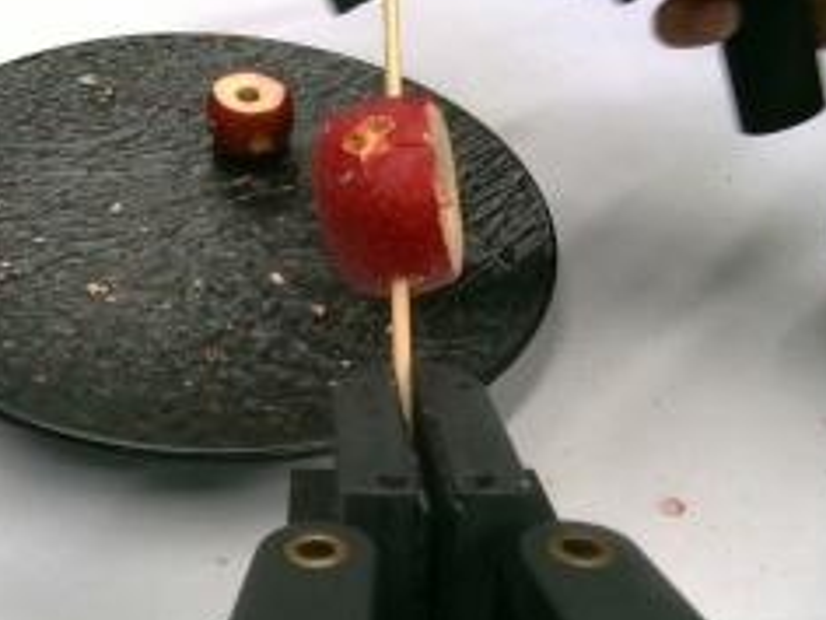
Would the fruit at [250, 103] go between two walls 5 cm apart? Yes or no?
=> yes
what is distance between the fruit at [250, 103] and the plate at [96, 278]
In cm, please.
=> 8.7
Depth to the plate, please. In cm, please.
=> 21.7
